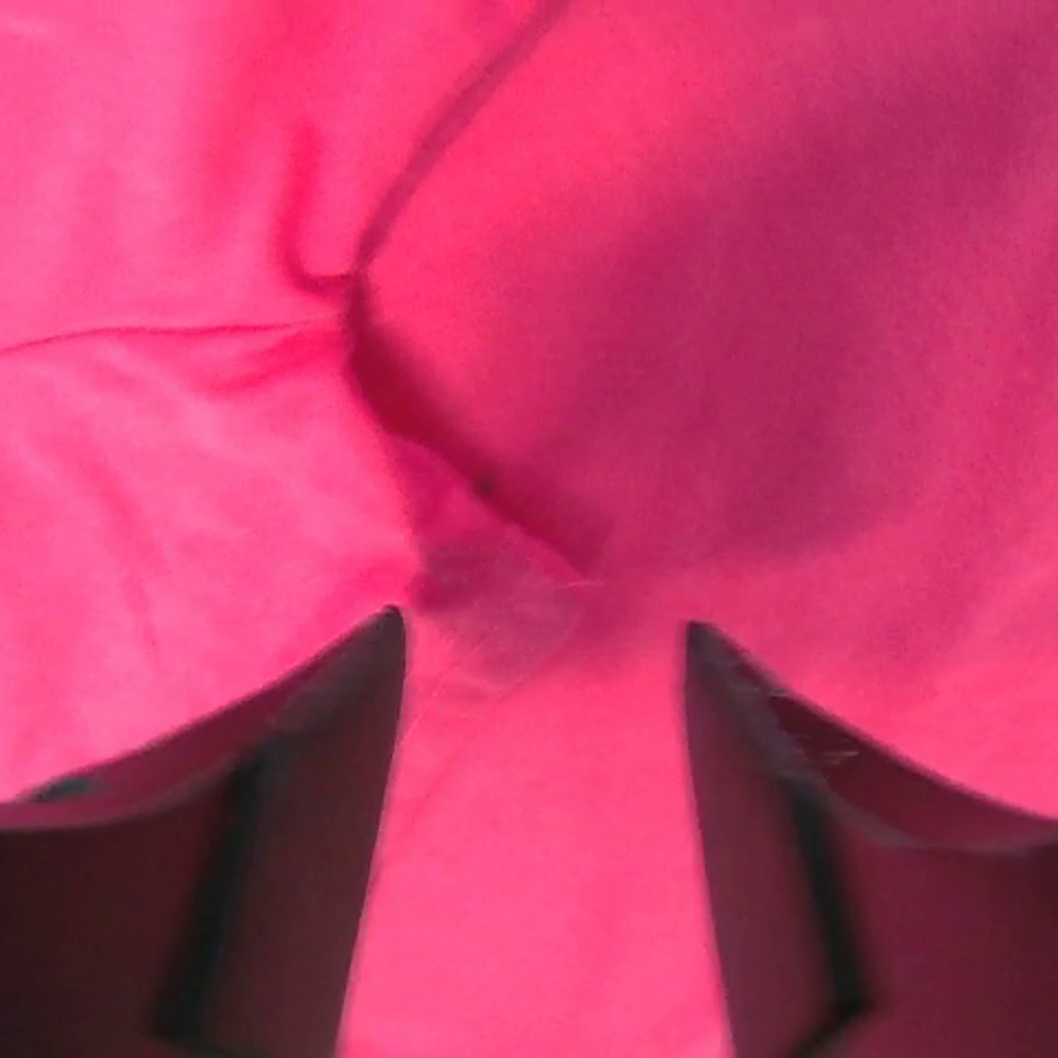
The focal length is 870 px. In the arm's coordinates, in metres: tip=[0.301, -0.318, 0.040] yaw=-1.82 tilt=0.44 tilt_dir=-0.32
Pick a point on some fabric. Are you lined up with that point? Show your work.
Fabric: pixel (840, 331)
Spot straight below the gripper: (543, 590)
Gap right in the image ~ 0.051 m
Gap up in the image ~ 0.049 m
Image right, in the arm's axes = (cos(yaw), sin(yaw)) = (cos(-1.82), sin(-1.82)) = (-0.247, -0.969)
Image up, in the arm's axes = (-sin(yaw), cos(yaw)) = (0.969, -0.247)
Move = gap right * image right + gap up * image up = 0.051 * (-0.247, -0.969) + 0.049 * (0.969, -0.247) = (0.035, -0.062) m
New position = tip + move = (0.301, -0.318) + (0.035, -0.062) = (0.336, -0.380) m
Distance to move = sqrt(0.035**2 + (-0.062)**2) = 0.071 m
Lined up (within 0.02 m)? 0.071 >= 0.02, so no
